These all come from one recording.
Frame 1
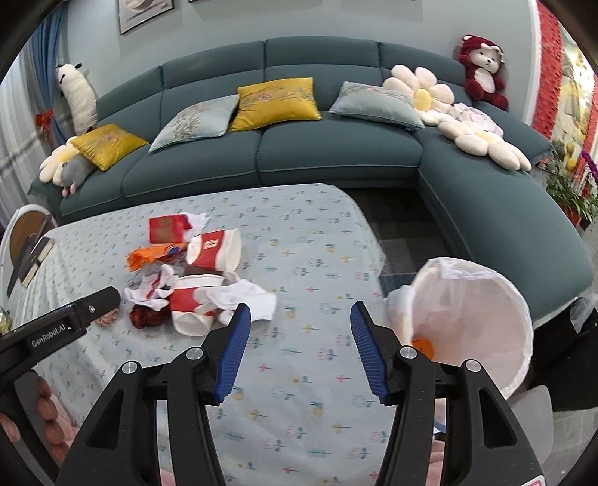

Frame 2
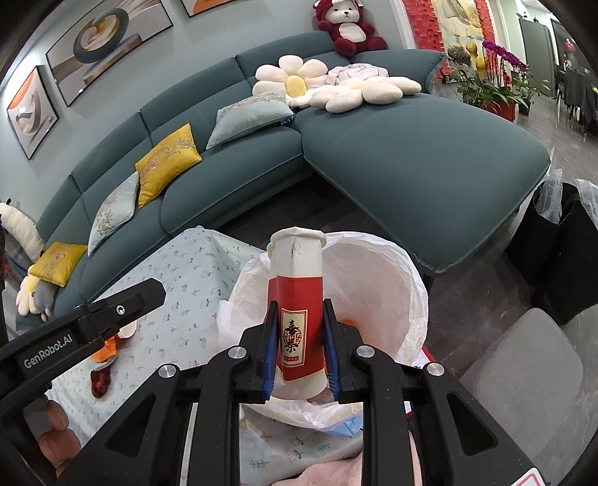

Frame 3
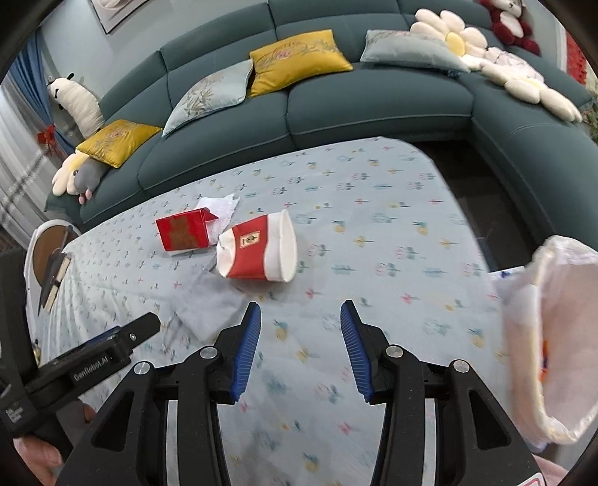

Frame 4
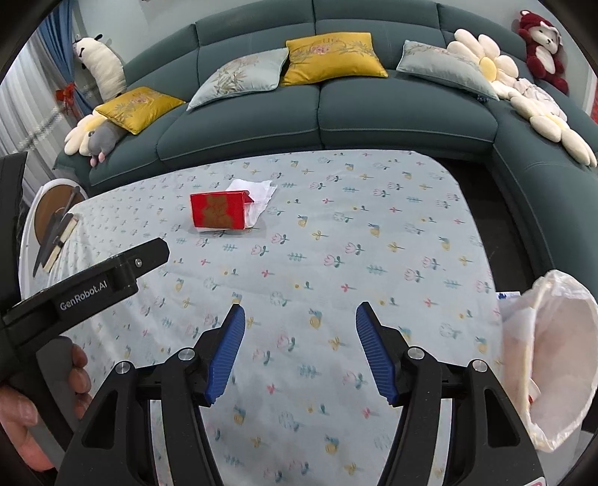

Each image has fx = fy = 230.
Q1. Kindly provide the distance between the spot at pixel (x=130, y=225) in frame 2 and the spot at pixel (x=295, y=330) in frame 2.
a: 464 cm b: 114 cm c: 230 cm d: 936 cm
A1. b

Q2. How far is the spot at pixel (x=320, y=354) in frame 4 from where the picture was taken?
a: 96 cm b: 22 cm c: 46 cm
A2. b

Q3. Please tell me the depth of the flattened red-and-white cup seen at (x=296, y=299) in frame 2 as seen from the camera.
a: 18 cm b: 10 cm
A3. b

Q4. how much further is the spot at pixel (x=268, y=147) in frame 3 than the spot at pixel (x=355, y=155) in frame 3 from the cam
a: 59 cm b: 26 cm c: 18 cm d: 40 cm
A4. d

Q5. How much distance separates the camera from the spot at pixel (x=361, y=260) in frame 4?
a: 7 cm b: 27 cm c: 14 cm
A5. b

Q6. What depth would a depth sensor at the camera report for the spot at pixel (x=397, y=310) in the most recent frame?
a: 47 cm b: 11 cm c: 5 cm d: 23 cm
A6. d

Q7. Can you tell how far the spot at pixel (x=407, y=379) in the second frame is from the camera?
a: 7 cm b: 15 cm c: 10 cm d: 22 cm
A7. a

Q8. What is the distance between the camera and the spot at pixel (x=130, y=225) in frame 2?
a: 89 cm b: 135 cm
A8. a

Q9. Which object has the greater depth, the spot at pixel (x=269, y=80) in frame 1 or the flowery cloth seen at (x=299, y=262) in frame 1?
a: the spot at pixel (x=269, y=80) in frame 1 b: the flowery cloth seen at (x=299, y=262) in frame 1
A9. a

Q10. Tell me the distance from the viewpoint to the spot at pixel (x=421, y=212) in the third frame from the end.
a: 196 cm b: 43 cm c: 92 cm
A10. b

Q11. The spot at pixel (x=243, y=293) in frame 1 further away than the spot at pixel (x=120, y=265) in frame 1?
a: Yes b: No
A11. b

